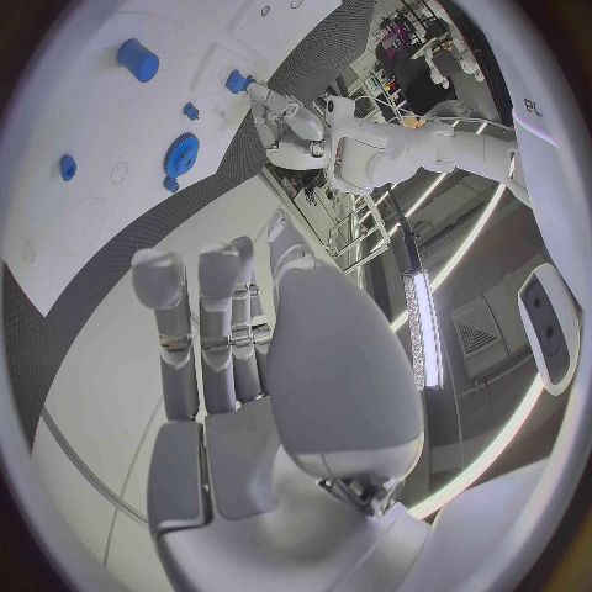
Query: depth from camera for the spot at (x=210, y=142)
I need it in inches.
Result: 9 inches
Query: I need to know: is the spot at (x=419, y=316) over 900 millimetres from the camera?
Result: no
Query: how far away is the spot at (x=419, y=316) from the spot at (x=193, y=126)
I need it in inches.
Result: 29 inches
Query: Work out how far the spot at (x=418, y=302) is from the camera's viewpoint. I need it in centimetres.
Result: 51 centimetres
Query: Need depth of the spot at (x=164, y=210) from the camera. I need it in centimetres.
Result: 27 centimetres
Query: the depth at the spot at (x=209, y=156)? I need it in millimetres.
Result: 264 millimetres
